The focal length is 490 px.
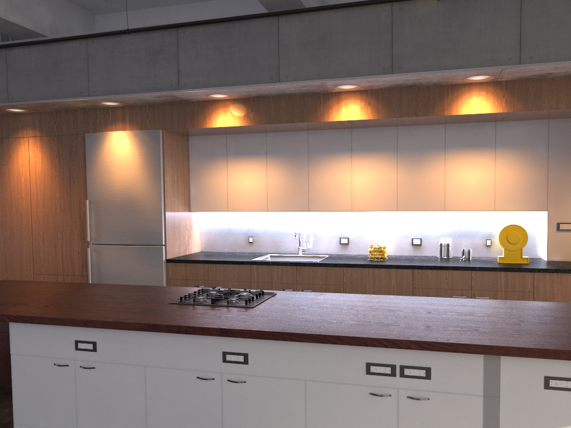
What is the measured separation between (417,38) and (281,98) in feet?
4.81

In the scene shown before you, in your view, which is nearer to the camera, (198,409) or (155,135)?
(198,409)

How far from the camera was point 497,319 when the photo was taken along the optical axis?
9.61ft

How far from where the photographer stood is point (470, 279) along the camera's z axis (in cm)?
456

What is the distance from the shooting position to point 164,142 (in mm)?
5319

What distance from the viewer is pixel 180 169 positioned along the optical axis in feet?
18.5

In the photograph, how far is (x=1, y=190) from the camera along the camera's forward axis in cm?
589

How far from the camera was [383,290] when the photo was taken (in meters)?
4.77

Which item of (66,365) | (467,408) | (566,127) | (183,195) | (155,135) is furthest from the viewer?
(183,195)

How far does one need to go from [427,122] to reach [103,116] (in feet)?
11.5

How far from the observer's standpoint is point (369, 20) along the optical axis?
4188 millimetres

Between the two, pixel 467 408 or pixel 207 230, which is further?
pixel 207 230

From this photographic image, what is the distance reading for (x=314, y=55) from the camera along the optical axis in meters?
4.33

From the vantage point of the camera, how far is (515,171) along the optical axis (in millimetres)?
4915

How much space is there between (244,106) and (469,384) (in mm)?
3540

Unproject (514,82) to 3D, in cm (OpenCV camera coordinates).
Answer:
(184, -126, 437)

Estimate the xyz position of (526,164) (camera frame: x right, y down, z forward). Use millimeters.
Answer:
(2178, -601, 4886)

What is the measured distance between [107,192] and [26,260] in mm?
1428

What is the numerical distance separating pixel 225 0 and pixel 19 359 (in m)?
4.27

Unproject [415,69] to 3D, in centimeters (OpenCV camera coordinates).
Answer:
(90, -130, 411)

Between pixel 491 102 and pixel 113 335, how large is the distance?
11.9ft

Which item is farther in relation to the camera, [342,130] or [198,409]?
[342,130]

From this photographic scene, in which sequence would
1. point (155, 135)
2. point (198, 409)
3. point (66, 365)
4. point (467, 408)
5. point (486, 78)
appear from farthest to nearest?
point (155, 135)
point (486, 78)
point (66, 365)
point (198, 409)
point (467, 408)
